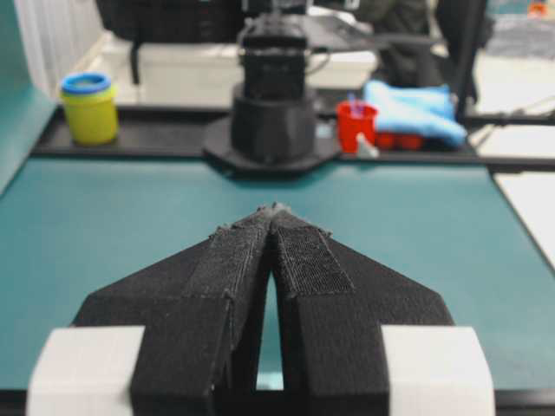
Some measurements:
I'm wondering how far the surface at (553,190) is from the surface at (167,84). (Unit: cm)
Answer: That's roughly 58.8 cm.
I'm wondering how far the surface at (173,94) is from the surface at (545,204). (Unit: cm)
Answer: That's roughly 58.1 cm.
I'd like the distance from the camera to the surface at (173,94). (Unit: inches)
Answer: It's roughly 35.7 in from the lens.
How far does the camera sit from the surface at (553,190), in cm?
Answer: Around 62.8 cm.
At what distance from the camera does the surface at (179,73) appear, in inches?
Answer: Roughly 35.0 in from the viewpoint.
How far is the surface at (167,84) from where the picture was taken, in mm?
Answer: Somewhere near 900 mm.
